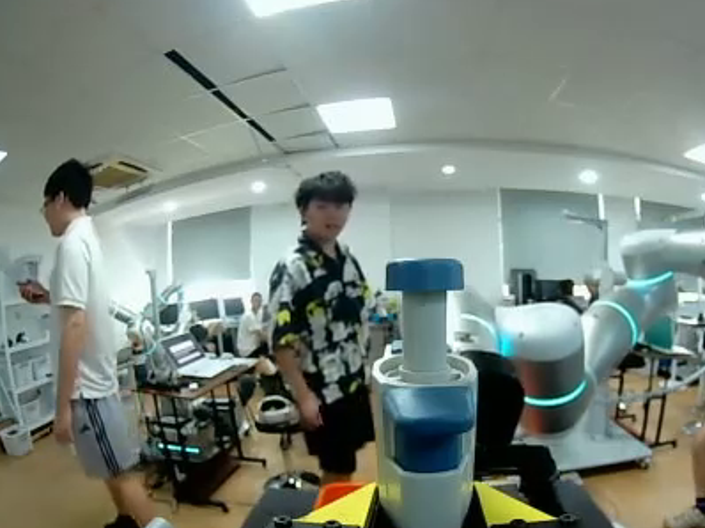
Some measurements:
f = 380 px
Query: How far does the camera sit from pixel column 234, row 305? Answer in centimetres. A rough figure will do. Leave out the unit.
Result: 564
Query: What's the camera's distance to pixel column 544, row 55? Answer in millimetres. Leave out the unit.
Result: 1947
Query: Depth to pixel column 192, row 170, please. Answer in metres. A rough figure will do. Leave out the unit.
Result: 4.08
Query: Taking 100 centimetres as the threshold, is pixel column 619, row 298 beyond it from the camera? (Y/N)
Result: N
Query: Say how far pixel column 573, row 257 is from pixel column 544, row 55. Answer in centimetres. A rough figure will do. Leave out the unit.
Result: 389
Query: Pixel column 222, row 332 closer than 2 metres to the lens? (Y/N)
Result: N
